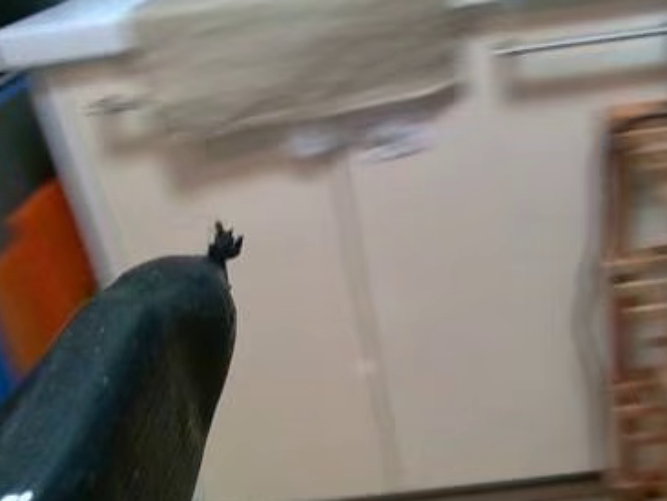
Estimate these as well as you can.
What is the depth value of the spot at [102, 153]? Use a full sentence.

The camera sees the spot at [102, 153] at a depth of 80.5 centimeters.

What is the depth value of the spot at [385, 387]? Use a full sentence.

The camera sees the spot at [385, 387] at a depth of 93.3 centimeters.

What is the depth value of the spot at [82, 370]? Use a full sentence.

The camera sees the spot at [82, 370] at a depth of 7.1 centimeters.

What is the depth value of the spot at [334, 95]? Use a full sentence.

The camera sees the spot at [334, 95] at a depth of 73.3 centimeters.

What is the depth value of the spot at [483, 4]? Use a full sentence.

The camera sees the spot at [483, 4] at a depth of 70.4 centimeters.

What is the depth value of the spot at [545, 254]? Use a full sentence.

The camera sees the spot at [545, 254] at a depth of 83.5 centimeters.

